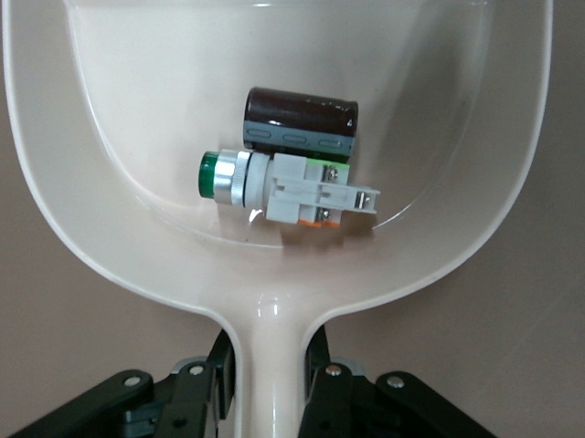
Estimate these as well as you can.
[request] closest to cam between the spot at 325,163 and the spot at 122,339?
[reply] the spot at 325,163
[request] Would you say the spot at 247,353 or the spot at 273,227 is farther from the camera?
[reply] the spot at 273,227
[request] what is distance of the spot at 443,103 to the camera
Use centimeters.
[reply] around 19.9 centimetres
